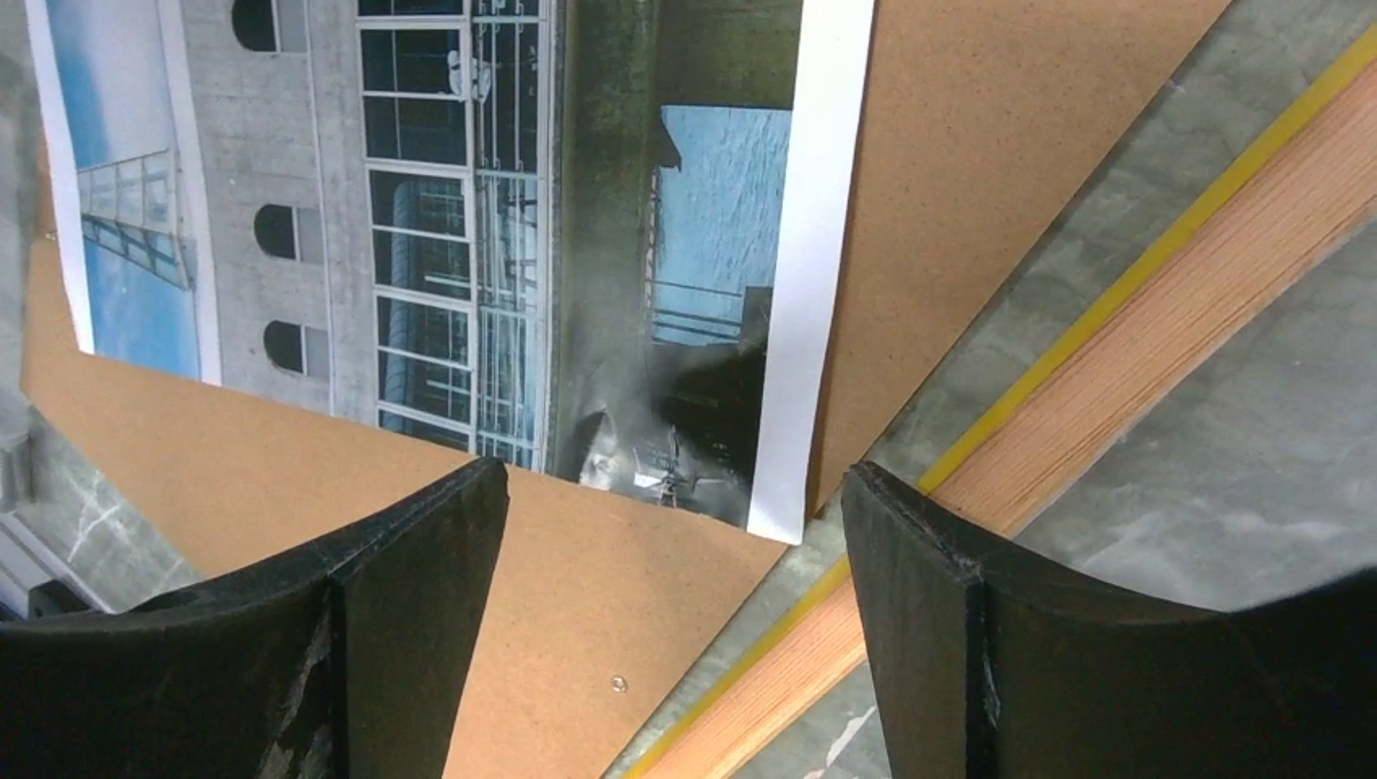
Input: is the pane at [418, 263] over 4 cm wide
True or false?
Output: false
